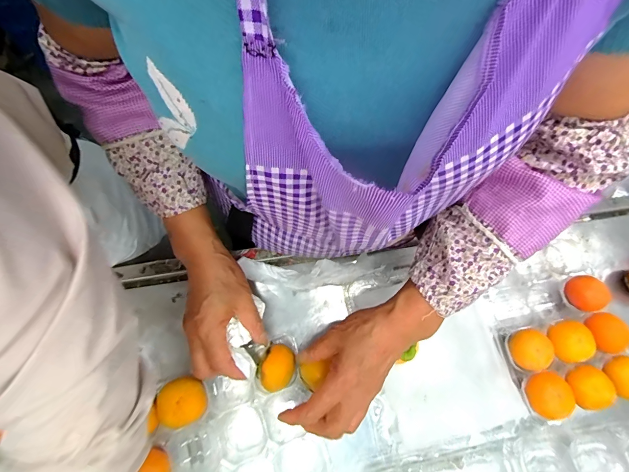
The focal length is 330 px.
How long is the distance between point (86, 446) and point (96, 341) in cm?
5.8

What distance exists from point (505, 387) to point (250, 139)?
0.419 m

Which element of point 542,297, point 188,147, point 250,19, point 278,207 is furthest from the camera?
point 542,297

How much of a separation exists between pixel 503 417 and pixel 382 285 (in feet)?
0.679

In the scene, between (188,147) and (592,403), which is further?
(592,403)

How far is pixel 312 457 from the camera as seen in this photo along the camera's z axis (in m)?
0.377

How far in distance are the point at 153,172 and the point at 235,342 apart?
196 mm

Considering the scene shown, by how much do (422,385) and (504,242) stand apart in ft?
0.733

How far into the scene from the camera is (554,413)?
15.13 inches

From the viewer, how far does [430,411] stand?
402 mm

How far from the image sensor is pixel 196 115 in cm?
18.8

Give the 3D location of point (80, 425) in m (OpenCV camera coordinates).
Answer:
(-0.134, 0.108, 0.190)

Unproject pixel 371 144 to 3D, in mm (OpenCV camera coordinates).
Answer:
(34, -55, 198)

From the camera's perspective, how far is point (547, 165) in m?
0.275

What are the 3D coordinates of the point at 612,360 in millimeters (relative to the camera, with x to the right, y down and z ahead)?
(377, 158, 420)

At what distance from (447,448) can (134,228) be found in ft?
1.539

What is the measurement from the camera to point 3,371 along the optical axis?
0.170 metres

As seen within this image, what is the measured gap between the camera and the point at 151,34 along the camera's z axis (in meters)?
0.163

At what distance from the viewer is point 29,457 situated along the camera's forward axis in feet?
0.597

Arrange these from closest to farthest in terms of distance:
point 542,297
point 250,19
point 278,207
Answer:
point 250,19 → point 278,207 → point 542,297

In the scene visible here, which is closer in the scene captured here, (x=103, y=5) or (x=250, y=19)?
(x=250, y=19)

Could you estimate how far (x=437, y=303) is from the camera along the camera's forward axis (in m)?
0.308

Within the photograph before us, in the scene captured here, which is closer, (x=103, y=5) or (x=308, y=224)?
(x=103, y=5)
